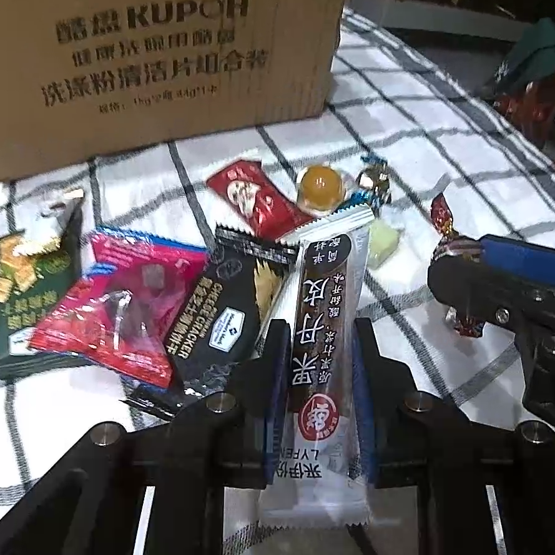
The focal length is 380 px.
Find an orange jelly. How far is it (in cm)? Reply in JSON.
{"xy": [319, 186], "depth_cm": 20.5}
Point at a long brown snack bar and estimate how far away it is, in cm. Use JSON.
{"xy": [326, 271], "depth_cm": 12.9}
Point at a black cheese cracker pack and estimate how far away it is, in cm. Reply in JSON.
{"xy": [230, 308], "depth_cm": 15.3}
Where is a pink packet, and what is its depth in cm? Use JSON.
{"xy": [117, 308], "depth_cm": 12.4}
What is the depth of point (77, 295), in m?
0.122
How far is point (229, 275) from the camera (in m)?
0.163
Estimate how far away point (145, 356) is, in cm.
11.9
